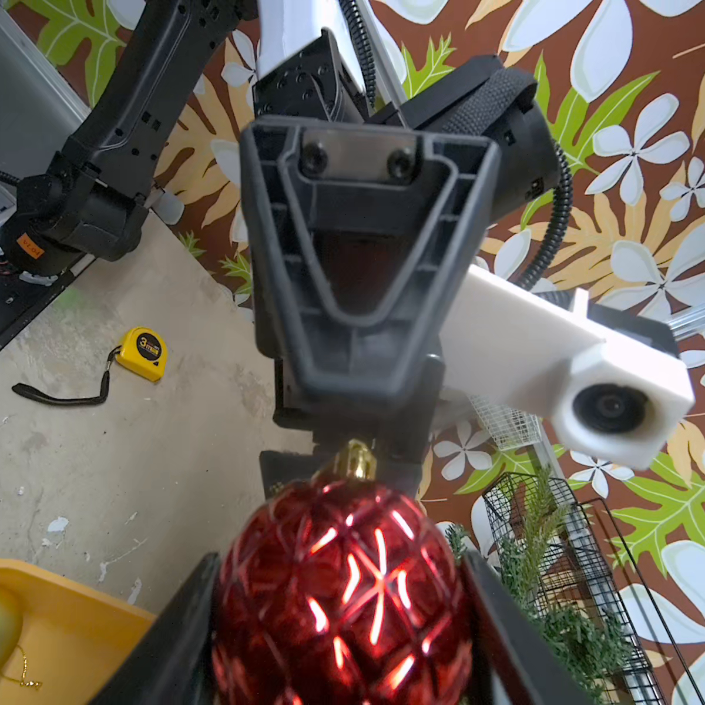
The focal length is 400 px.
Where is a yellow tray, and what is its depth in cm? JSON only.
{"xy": [82, 630], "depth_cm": 33.1}
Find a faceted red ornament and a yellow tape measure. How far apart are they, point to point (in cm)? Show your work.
Faceted red ornament: pixel (341, 623), depth ≈ 6.5 cm
Yellow tape measure: pixel (141, 356), depth ≈ 48.1 cm
Gap across the image ≈ 24.1 cm
Depth gap = 48.1 − 6.5 = 41.6 cm
Straight-line distance = √(gap across the image² + depth gap²) = √(24.1² + 41.6²) = 48.1 cm
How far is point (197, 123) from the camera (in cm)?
61.4
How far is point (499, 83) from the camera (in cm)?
18.7
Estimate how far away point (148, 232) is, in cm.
61.7
